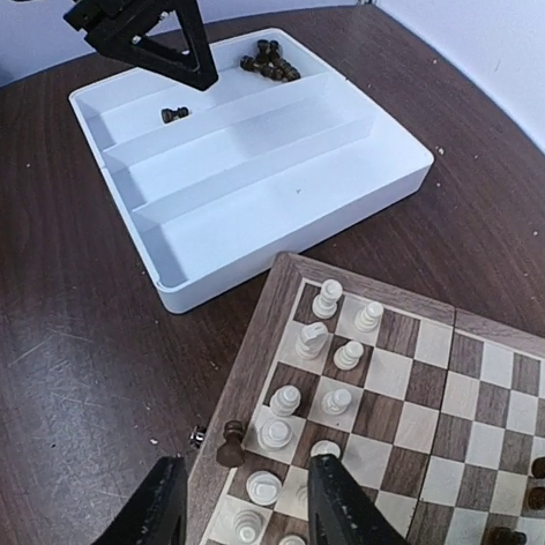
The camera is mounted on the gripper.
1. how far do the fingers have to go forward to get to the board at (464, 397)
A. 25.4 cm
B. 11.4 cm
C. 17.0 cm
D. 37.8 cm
B
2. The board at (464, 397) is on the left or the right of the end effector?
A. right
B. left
A
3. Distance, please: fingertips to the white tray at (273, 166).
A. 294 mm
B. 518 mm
A
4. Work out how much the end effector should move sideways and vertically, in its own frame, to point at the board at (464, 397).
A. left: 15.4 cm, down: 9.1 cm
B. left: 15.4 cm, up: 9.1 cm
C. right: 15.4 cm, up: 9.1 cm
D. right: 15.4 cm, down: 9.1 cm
D
